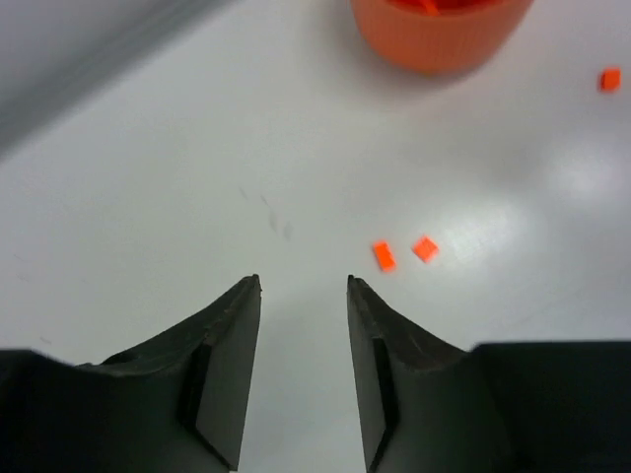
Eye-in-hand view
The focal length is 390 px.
The way the small orange brick at (385, 256) must go, vertically in the frame, to land at the orange dish at (448, 36) is up.
Relative to the gripper, the orange dish at (448, 36) is on the right.
In the image, the sideways direction toward the small orange brick at (385, 256) for the gripper is right.
